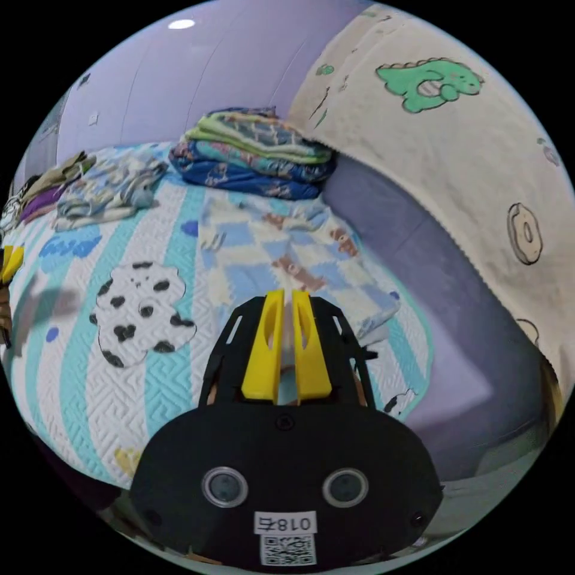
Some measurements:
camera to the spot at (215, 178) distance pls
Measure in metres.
0.439 metres
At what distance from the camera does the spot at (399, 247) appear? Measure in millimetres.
416 millimetres
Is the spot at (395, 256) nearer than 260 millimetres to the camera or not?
Nope
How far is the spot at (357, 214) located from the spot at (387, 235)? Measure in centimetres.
13.2 centimetres
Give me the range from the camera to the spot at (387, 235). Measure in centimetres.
43.6 centimetres
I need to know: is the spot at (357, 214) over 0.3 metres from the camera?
Yep
